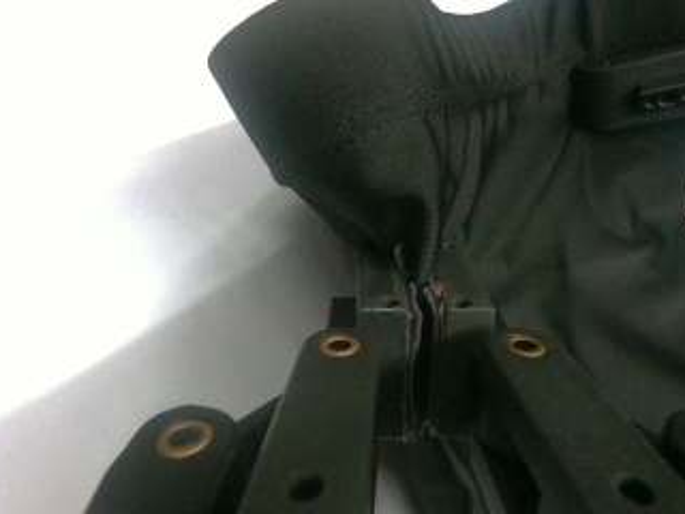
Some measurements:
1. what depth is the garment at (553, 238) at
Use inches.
Its depth is about 6.9 inches.
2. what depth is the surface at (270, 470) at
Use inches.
Its depth is about 2.0 inches.
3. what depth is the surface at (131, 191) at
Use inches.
Its depth is about 5.2 inches.
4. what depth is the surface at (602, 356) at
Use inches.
Its depth is about 6.6 inches.
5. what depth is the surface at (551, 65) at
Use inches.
Its depth is about 6.2 inches.
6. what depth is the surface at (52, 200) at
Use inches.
Its depth is about 4.9 inches.
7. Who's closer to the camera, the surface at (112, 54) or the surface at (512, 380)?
The closer one is the surface at (512, 380).
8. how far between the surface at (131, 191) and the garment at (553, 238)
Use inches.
Approximately 5.8 inches.
